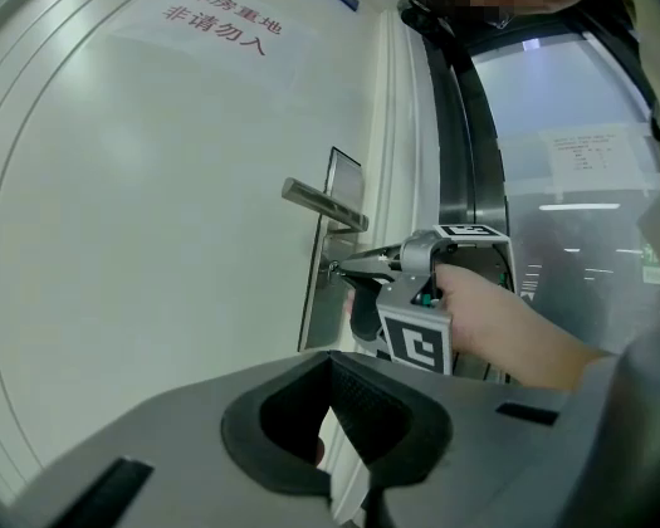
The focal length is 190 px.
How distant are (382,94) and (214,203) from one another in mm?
439

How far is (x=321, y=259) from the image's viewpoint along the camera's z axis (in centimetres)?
27.9

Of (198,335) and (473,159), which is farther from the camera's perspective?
(473,159)

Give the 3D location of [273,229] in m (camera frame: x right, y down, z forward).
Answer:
(-0.074, -0.045, 0.238)

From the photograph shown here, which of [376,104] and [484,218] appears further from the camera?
[484,218]

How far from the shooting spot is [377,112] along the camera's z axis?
0.346 metres

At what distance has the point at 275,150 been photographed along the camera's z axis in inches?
9.10

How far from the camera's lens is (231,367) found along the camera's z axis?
209 millimetres

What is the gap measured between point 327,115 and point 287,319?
0.344m

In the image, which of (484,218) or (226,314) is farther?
(484,218)

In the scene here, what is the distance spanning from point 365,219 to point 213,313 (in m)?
0.230

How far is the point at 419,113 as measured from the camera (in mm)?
387

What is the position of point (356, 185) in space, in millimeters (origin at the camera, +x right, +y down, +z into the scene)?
(47, -139, 320)

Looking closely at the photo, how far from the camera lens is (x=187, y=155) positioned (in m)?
0.166

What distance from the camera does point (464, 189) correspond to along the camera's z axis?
0.483 meters

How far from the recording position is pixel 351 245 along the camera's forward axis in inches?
12.24

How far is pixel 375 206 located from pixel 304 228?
134 mm
